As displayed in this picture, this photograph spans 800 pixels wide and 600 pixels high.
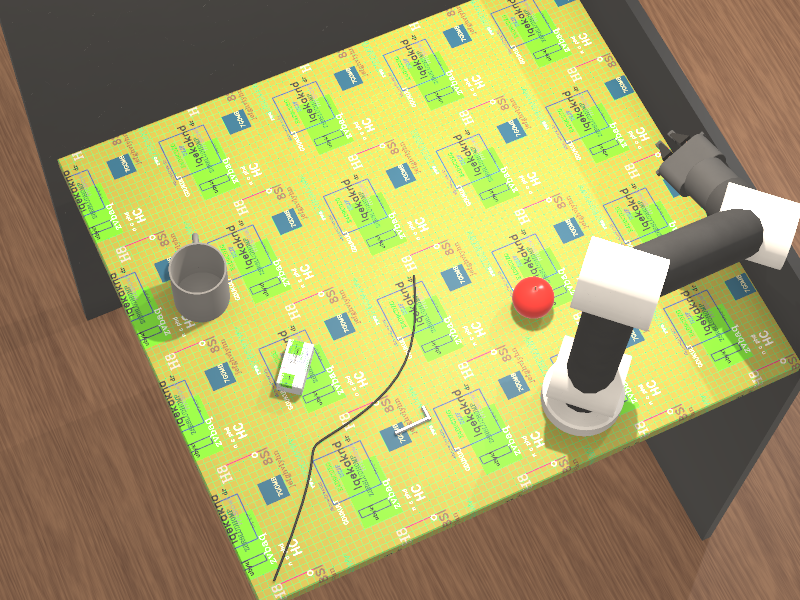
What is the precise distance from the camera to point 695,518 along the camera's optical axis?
379.4cm

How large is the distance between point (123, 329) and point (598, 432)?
1399 mm

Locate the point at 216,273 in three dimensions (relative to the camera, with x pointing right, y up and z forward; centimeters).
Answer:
(-29.9, 4.3, 300.5)

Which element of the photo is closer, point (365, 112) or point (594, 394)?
point (594, 394)

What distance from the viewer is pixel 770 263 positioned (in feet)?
8.733

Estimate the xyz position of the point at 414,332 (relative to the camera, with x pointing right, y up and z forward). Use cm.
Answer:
(2.3, -5.3, 298.6)

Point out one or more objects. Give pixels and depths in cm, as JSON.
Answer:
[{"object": "box", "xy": [295, 367], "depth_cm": 292.2}]

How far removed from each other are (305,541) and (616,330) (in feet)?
2.057

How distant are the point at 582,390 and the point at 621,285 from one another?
42.3 centimetres

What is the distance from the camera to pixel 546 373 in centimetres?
293.2

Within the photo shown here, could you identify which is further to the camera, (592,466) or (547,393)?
(592,466)

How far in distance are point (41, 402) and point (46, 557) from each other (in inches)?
13.42

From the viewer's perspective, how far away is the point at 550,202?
309.8cm

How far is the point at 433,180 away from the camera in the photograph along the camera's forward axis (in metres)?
3.108

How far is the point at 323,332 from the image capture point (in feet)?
9.785

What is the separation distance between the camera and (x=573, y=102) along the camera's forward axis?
3.183m

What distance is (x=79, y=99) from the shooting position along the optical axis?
10.565 feet

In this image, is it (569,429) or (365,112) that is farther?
(365,112)
